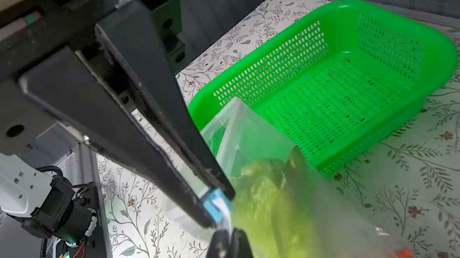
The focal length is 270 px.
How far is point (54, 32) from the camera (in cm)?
9.6
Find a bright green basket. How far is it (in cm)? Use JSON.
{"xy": [346, 74], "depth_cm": 51.2}
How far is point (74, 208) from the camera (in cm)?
51.7
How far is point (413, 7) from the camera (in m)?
0.58
